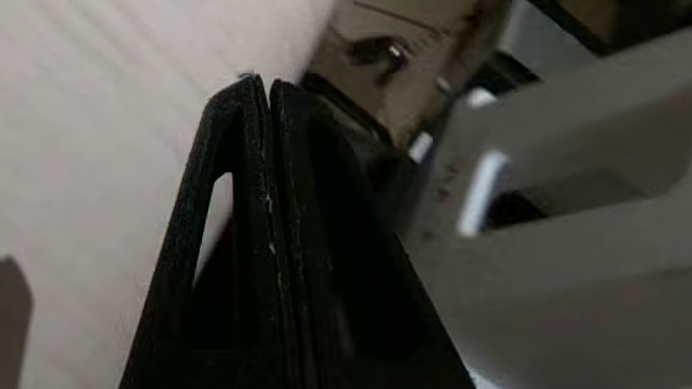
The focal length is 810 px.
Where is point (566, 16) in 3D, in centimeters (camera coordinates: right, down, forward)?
(15.8, -13.3, 62.8)

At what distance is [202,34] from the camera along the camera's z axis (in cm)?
28.1

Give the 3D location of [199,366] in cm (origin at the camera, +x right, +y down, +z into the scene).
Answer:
(-1.5, 1.7, 8.0)

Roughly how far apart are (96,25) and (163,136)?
0.142 feet

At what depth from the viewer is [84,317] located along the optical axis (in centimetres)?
24.0

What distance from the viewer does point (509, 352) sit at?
1.554 ft

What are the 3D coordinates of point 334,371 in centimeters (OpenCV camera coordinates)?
(-0.2, 1.7, 8.1)

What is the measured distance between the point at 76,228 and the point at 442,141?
1.165 feet

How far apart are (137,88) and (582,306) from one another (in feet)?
0.792

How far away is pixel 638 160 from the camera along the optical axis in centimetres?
46.4

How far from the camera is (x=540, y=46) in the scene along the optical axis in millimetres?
599

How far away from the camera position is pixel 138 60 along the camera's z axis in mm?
263

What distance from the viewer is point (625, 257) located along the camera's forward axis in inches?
14.84

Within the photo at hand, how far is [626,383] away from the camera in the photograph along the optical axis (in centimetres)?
45.7

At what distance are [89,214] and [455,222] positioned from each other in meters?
0.290

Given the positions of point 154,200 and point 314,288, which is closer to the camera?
point 314,288

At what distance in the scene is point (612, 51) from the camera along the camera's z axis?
26.00 inches

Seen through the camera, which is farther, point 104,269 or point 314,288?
point 104,269
